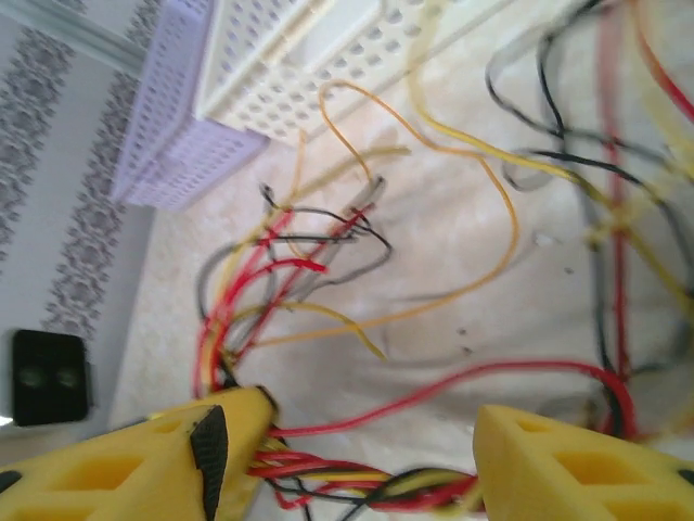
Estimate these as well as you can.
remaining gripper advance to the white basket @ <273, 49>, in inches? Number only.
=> 7.6
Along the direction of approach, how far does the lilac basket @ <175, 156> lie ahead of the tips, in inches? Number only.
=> 13.7
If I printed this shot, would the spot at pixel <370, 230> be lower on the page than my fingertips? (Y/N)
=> N
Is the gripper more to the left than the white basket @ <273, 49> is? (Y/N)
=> N
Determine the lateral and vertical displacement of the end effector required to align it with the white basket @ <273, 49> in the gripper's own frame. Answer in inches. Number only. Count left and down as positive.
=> 1.6, -3.1
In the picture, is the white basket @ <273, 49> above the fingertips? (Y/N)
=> Y
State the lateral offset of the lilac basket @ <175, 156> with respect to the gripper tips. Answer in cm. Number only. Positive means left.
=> 16.5
